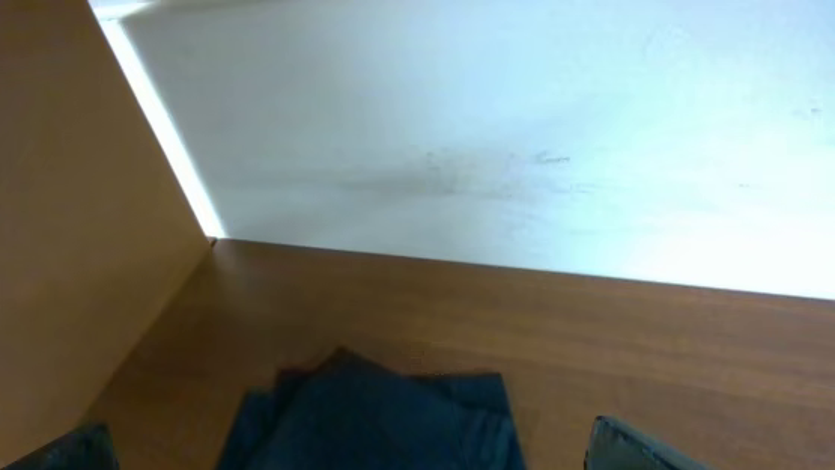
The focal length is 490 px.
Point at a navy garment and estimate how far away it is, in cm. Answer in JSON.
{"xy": [372, 457], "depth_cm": 47.1}
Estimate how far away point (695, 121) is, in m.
0.46
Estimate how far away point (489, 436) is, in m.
0.46
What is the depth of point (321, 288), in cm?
70.9
